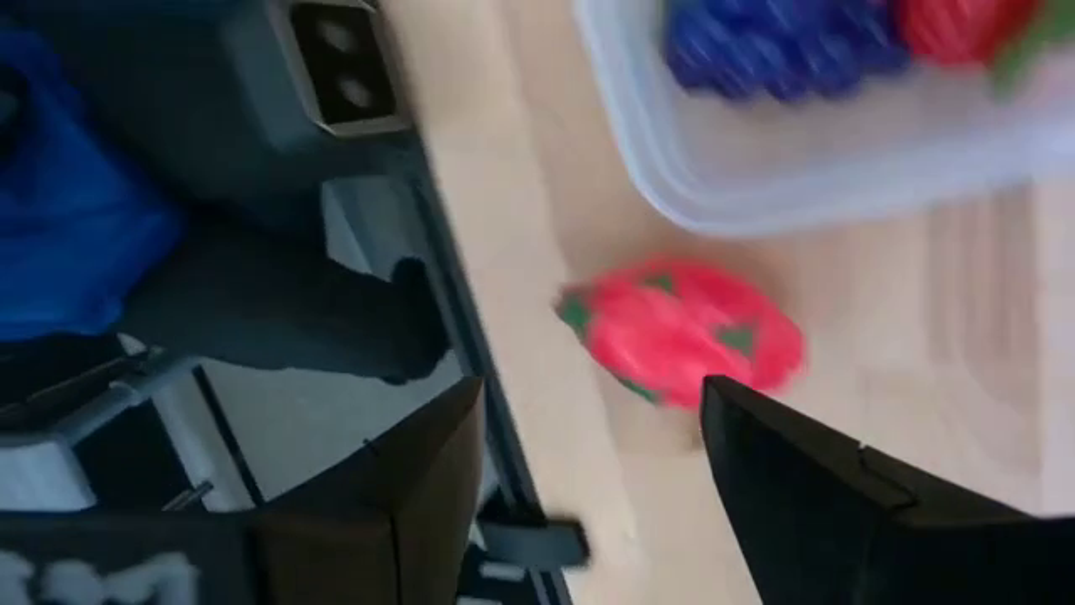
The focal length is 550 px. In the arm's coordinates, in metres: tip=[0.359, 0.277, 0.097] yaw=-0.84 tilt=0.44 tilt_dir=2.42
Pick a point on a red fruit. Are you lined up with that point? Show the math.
Red fruit: pixel (958, 31)
Spot straight below the gripper: (661, 299)
Gap right in the image ≈ 0.054 m
Gap up in the image ≈ 0.068 m
Image right, in the arm's axes = (cos(yaw), sin(yaw)) = (cos(-0.84), sin(-0.84)) = (0.667, -0.745)
Image up, in the arm's axes = (-sin(yaw), cos(yaw)) = (0.745, 0.667)
Move = gap right · image right + gap up · image up = 0.054 · (0.667, -0.745) + 0.068 · (0.745, 0.667) = (0.087, 0.005) m
Goal = tip + move = (0.359, 0.277) + (0.087, 0.005) = (0.446, 0.282) m
Length of the move = √(0.087² + 0.005²) = 0.087 m
Lined up (within 0.02 m)? 0.087 ≥ 0.02, so no
